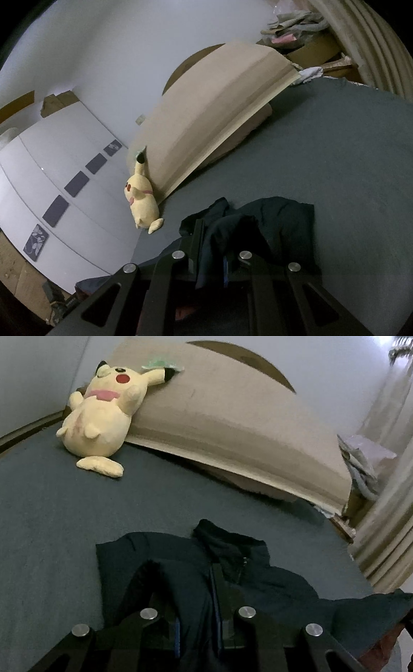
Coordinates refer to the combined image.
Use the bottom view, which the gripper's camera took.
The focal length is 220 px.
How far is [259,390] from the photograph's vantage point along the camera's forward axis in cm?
72.0

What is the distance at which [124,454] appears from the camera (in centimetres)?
60.8

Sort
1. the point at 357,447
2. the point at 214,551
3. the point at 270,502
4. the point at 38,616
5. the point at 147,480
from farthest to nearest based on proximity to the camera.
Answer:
the point at 357,447 > the point at 270,502 > the point at 147,480 > the point at 214,551 > the point at 38,616

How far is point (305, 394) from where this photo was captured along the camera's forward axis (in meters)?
1.594

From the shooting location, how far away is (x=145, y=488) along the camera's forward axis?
520 millimetres

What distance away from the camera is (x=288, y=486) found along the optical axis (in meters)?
0.737

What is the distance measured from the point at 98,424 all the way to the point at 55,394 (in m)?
1.376

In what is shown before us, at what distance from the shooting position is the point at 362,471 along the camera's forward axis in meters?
1.335

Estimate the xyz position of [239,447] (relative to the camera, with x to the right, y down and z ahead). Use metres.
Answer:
(0.106, -0.176, 0.669)

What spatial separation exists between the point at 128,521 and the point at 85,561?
129 mm

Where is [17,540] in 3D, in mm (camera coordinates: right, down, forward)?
(-294, 53, 243)

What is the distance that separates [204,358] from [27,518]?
74.0cm

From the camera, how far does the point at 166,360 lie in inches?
23.28

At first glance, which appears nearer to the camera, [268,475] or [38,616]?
[38,616]

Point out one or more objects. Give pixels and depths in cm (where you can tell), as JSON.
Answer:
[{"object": "beige headboard cushion", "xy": [229, 411], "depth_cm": 64.8}, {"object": "yellow Pikachu plush", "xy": [102, 411], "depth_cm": 43.2}, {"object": "dark navy jacket", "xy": [271, 583]}, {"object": "blue-grey bed sheet", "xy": [13, 540], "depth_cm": 23.9}]

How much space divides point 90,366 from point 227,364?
1.344 metres

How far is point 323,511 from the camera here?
1.154 metres

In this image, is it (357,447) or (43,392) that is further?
(357,447)
